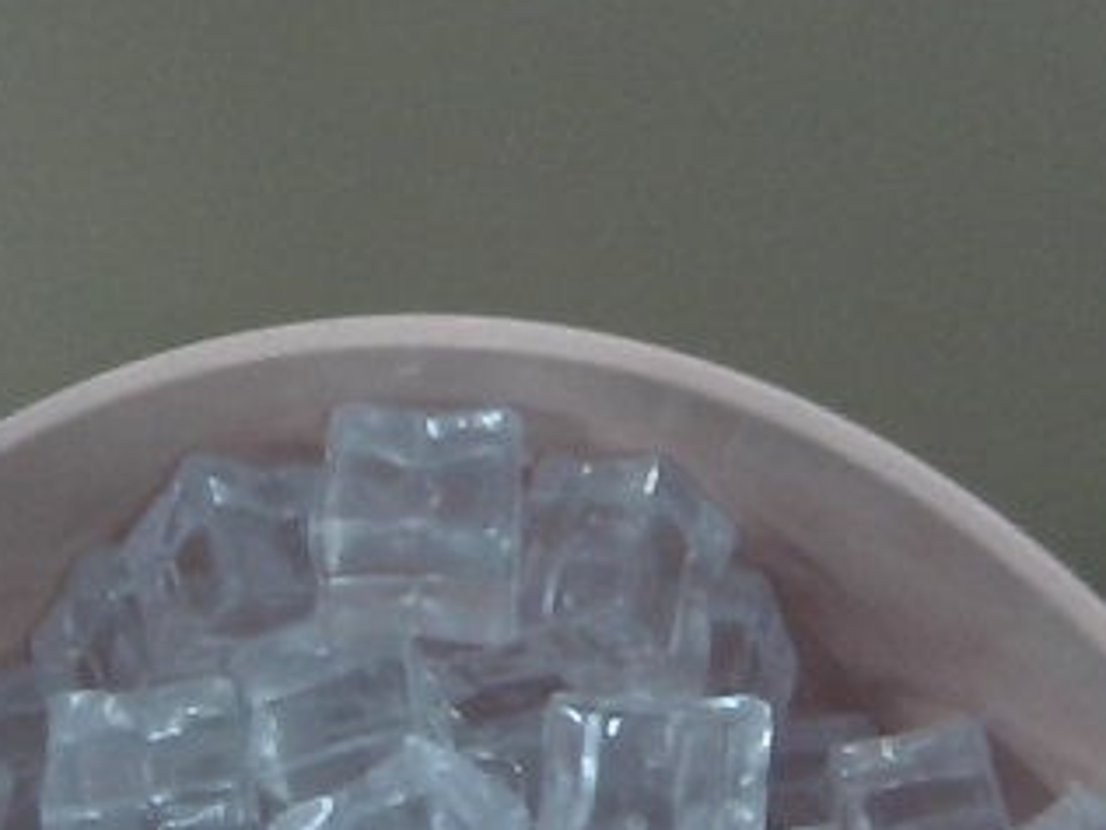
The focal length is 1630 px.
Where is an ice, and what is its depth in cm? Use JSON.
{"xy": [418, 530], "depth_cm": 19.6}
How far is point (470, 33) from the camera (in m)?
0.288
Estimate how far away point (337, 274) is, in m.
0.283
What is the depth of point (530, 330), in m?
0.176
